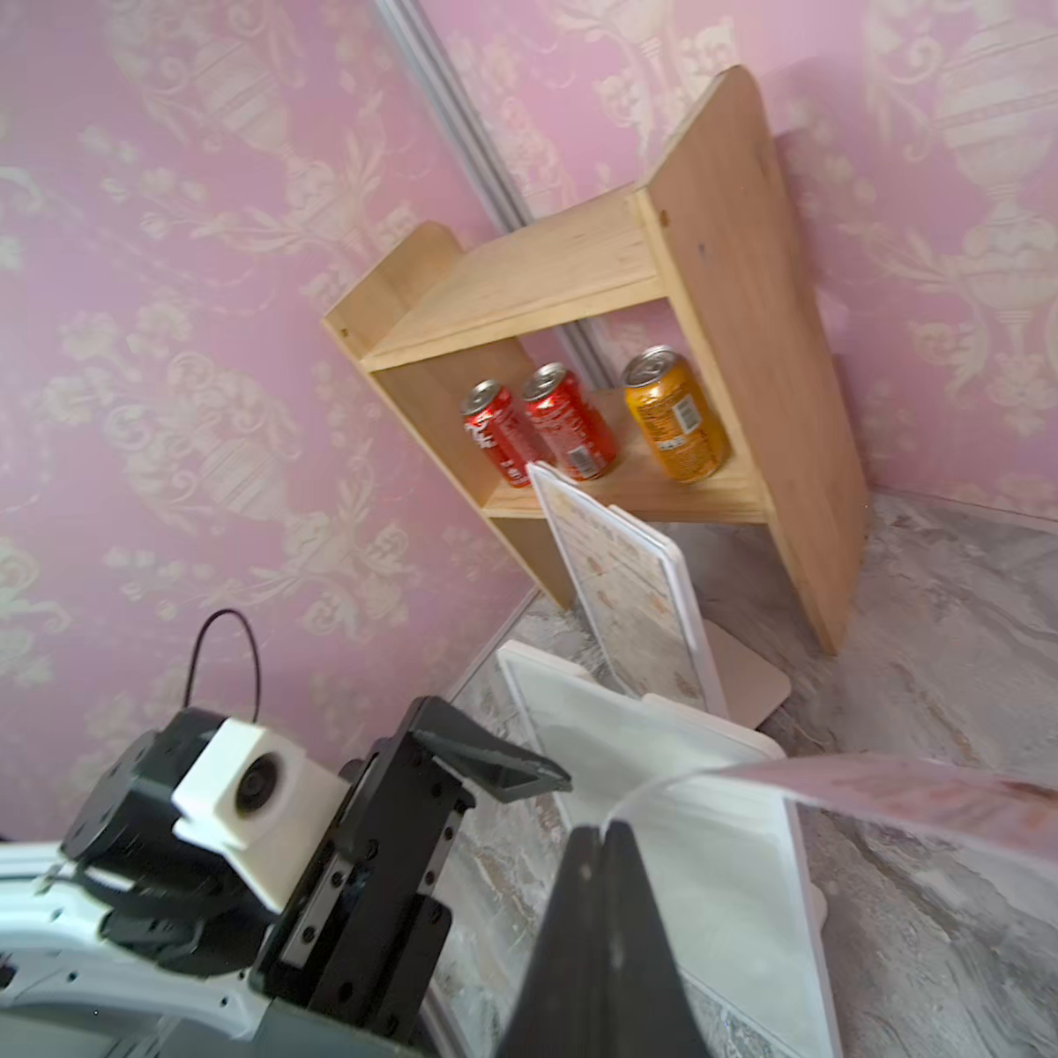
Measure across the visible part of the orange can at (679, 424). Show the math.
Physical size: about 12.1 cm
Opposite edges: (641, 354), (707, 475)
Size in pixels = sqrt((707 - 641)^2 + (475 - 354)^2) = 138 px
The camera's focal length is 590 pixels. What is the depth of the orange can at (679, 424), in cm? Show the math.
Depth = focal length * physical size / size in pixels = 590 * 12.1 / 138 = 51.7 cm
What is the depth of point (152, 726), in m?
0.714
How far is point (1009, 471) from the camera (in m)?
0.616
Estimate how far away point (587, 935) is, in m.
0.070
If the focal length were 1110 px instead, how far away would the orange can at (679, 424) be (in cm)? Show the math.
Depth = focal length * physical size / size in pixels = 1110 * 12.1 / 138 = 97.3 cm
